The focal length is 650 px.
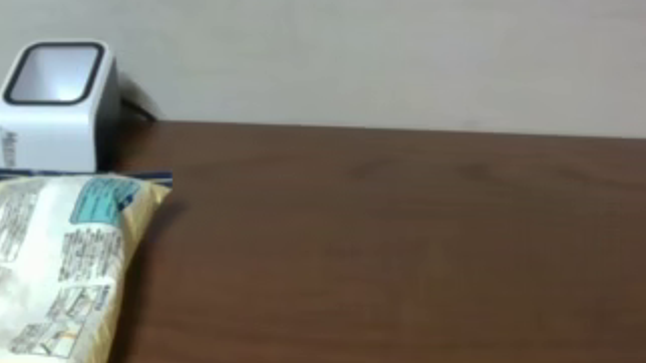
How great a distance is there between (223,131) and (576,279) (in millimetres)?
323

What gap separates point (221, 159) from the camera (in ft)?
1.791

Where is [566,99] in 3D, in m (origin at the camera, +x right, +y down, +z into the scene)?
(0.203, -0.069, 0.588)

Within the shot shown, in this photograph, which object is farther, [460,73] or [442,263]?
[460,73]

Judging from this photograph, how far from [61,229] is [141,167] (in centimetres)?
16.5

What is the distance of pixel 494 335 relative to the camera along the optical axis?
0.364m

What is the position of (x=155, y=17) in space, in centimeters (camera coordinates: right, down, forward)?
(-14.9, -14.6, 56.9)

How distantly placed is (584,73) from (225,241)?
0.340 metres

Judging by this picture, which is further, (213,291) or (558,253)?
(558,253)

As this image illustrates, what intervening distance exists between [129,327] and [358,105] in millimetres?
320

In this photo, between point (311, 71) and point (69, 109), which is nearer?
point (69, 109)

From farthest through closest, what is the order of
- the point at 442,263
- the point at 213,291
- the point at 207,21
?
the point at 207,21, the point at 442,263, the point at 213,291

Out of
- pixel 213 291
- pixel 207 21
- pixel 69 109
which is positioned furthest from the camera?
pixel 207 21

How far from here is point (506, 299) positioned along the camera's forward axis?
392 millimetres

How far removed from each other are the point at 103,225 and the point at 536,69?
1.271 feet

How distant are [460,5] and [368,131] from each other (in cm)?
12.9

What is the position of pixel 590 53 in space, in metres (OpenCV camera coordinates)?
(0.214, -0.103, 0.569)

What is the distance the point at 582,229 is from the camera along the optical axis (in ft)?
1.528

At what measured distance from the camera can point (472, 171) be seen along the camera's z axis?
1.765ft

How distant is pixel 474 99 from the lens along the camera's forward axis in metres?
0.592

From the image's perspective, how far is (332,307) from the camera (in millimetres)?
378

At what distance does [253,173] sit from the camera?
20.68 inches

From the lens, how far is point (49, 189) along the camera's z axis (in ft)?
1.312
